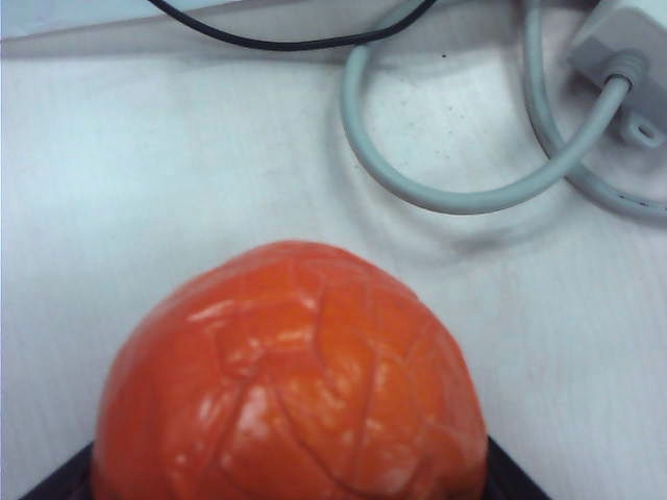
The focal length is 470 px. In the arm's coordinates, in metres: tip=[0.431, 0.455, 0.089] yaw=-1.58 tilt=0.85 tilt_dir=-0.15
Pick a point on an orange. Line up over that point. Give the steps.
Orange: at (293, 375)
Going straight down, the gripper lands at: (295, 432)
Error right in the picture ≈ -0.003 m
Error up in the picture ≈ 0.010 m
Picture right, in the arm's axes = (cos(yaw), sin(yaw)) = (cos(-1.58), sin(-1.58)) = (-0.009, -1.000)
Picture up, in the arm's axes = (-sin(yaw), cos(yaw)) = (1.000, -0.009)
Move = error right × picture right + error up × picture up = -0.003 × (-0.009, -1.000) + 0.010 × (1.000, -0.009) = (0.010, 0.003) m
New position = tip + move = (0.431, 0.455) + (0.010, 0.003) = (0.441, 0.458) m
Distance to move = √(0.010² + 0.003²) = 0.010 m
Lined up before the move (within 0.02 m)? 0.010 < 0.02, so yes
